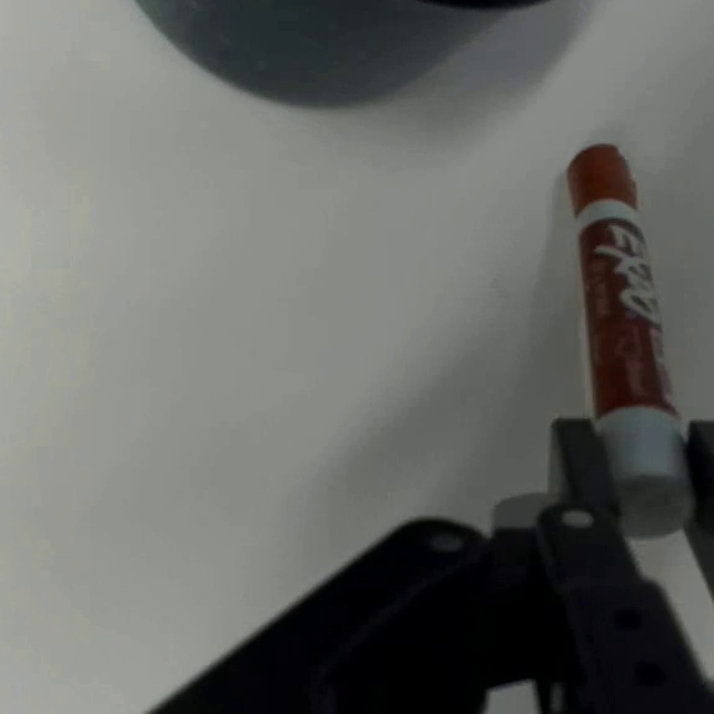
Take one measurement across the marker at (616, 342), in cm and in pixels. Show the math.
Actual size ≈ 1.5 cm
Endpoints: (586, 348), (662, 334)
Size in pixels = √((662 − 586)² + (348 − 334)²) = 77 px
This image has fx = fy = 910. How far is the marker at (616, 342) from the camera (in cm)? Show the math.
Distance from the camera = focal length × actual size ÷ size in pixels = 910 × 1.5 ÷ 77 = 17.7 cm
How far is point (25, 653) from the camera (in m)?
0.210
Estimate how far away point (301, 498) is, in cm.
23.7
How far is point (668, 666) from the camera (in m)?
0.090
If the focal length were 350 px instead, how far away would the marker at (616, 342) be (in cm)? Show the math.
Distance from the camera = focal length × actual size ÷ size in pixels = 350 × 1.5 ÷ 77 = 6.8 cm
